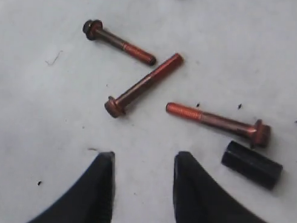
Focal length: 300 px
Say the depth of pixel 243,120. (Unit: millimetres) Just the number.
209
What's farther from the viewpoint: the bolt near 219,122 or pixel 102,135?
pixel 102,135
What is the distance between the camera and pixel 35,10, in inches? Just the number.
11.9
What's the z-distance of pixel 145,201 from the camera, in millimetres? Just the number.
222
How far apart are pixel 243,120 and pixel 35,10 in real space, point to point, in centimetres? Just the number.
23.4
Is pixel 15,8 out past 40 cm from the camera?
no
